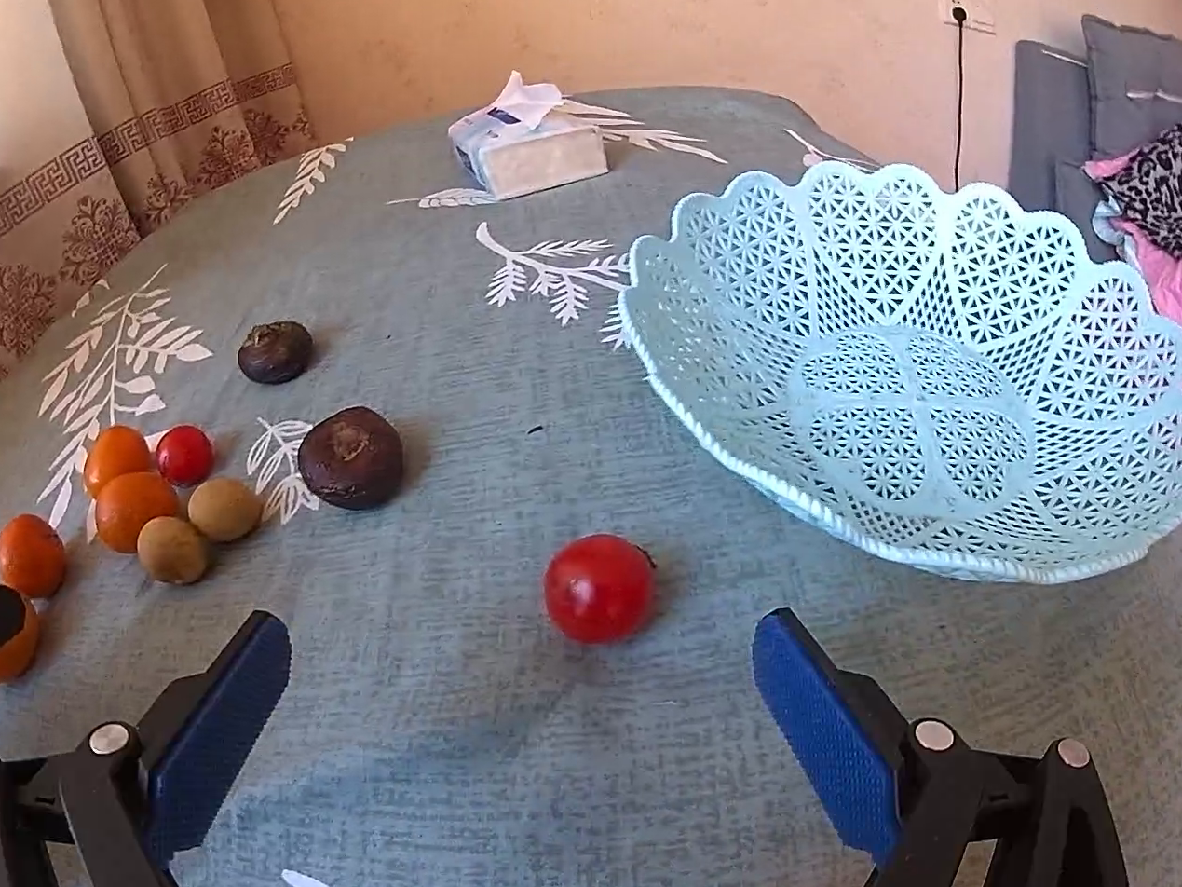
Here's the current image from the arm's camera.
**Question:** Measure the width of the red tomato at pixel (597, 583) from the image. In inches, please. Number only.
**Answer:** 1.1

**Question:** Tell me the distance from the viewpoint to the tissue pack at pixel (514, 145). In inches, please. Number only.
**Answer:** 14.2

**Question:** Give me the depth of the light blue lattice basket at pixel (923, 368). In inches, please. Number only.
**Answer:** 7.2

